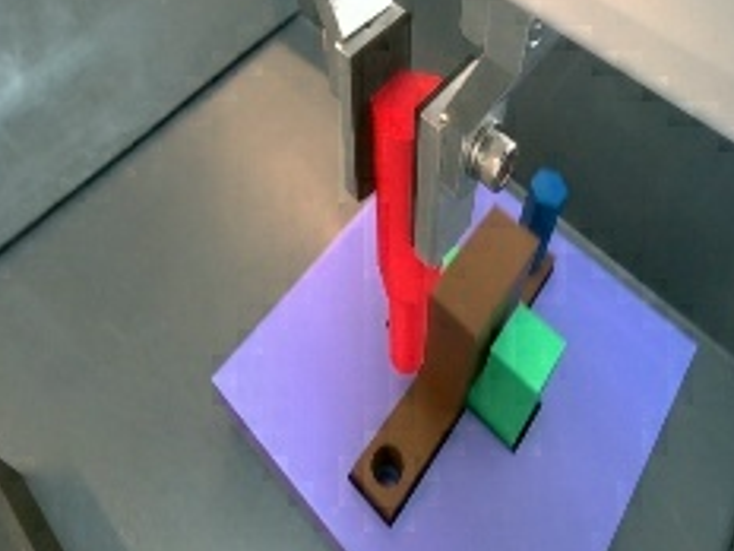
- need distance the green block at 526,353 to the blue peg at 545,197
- ~77 millimetres
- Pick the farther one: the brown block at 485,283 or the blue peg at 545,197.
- The blue peg
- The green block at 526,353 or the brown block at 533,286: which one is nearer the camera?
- The green block
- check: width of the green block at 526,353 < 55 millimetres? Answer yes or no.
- Yes
